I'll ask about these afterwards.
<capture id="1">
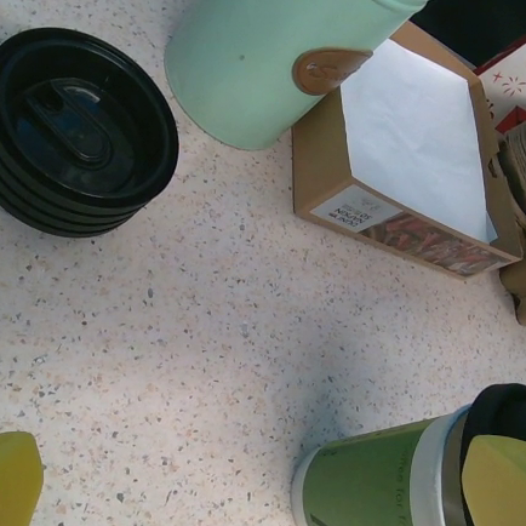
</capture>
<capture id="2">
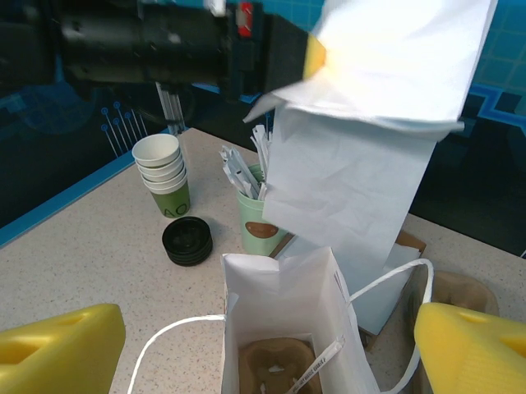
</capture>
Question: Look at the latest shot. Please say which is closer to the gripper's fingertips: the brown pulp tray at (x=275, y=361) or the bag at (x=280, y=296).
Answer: the bag

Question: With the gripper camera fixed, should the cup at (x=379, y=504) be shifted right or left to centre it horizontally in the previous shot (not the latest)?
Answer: left

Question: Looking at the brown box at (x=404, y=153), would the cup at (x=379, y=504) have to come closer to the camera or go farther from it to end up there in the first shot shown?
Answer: farther

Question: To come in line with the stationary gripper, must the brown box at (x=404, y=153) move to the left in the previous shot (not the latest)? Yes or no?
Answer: yes

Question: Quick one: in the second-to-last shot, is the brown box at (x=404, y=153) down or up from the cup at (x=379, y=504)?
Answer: up

